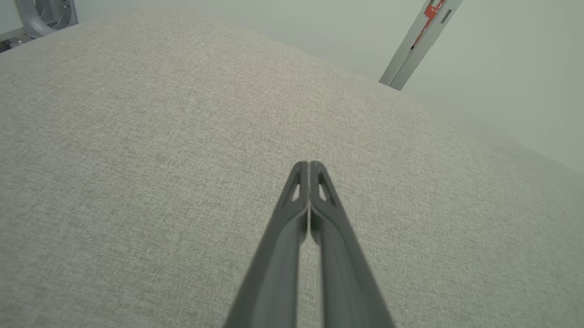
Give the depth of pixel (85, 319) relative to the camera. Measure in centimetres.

Close to 12.4 centimetres.

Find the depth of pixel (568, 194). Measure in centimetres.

I'd say 36.0 centimetres.

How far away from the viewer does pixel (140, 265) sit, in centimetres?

About 14.4 centimetres.

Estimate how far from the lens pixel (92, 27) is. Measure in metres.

It's roughly 0.294 metres from the lens.

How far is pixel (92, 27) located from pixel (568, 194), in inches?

~28.4 inches

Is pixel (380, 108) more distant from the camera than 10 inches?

Yep.

